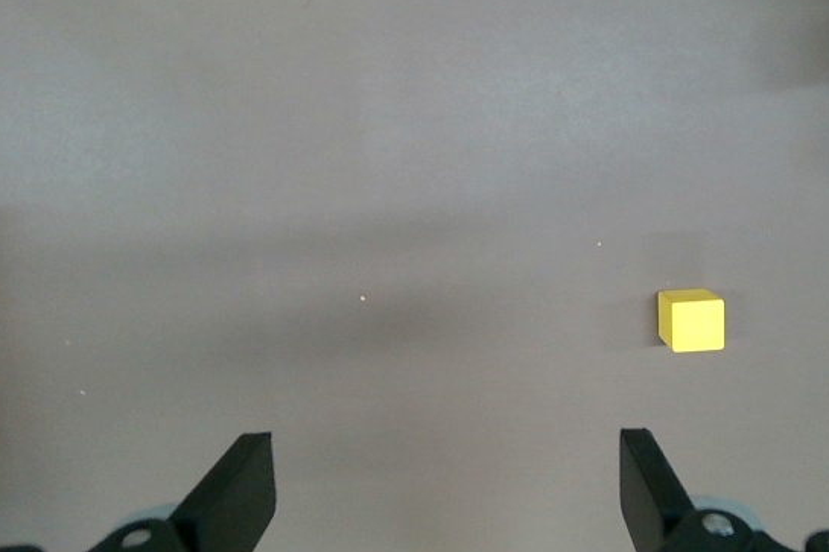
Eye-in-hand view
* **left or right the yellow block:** right
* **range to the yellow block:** 55.7 centimeters
